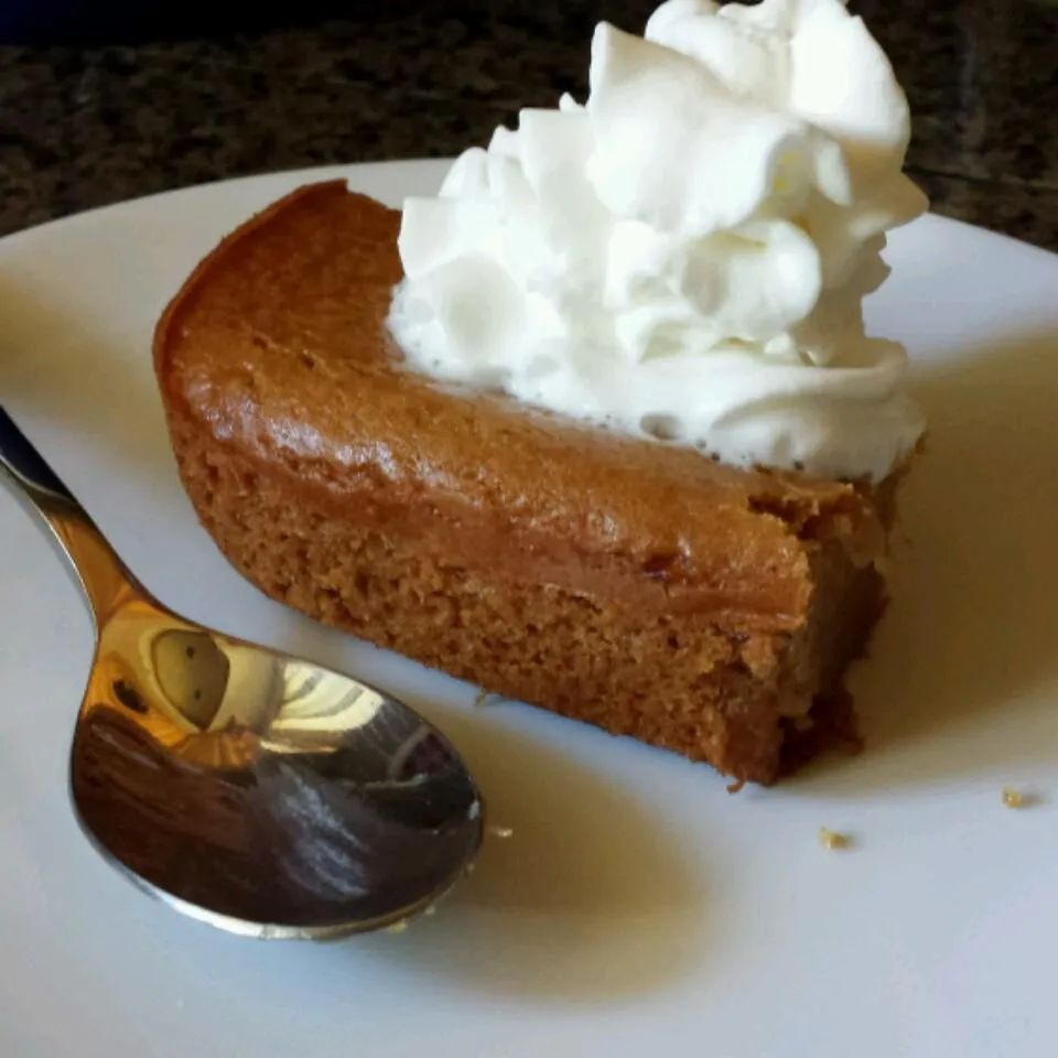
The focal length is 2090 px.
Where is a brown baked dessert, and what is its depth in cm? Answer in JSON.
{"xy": [501, 513], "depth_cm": 24.0}
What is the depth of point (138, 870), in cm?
22.2
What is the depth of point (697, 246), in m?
0.241
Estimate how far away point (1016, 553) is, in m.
0.270
